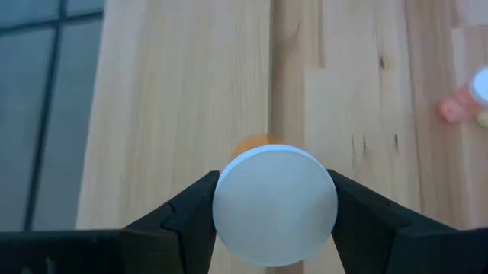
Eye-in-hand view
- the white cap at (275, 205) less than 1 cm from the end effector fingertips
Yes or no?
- no
